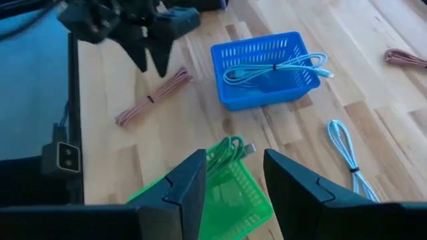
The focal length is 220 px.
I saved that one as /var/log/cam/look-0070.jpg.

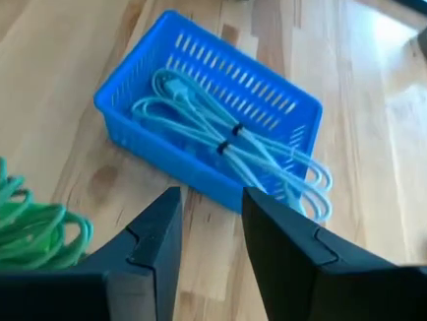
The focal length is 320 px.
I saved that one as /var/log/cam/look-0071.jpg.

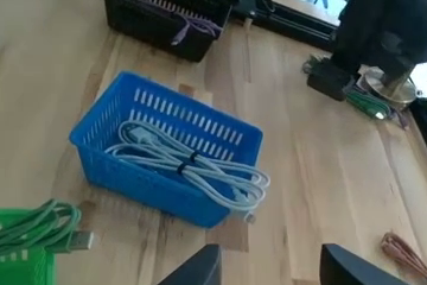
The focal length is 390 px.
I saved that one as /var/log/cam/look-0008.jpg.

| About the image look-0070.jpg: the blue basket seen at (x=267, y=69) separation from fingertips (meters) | 0.289 |
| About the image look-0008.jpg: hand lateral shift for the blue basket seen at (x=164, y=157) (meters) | 0.083 to the left |
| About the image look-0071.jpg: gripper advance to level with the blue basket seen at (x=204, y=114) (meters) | 0.164 |
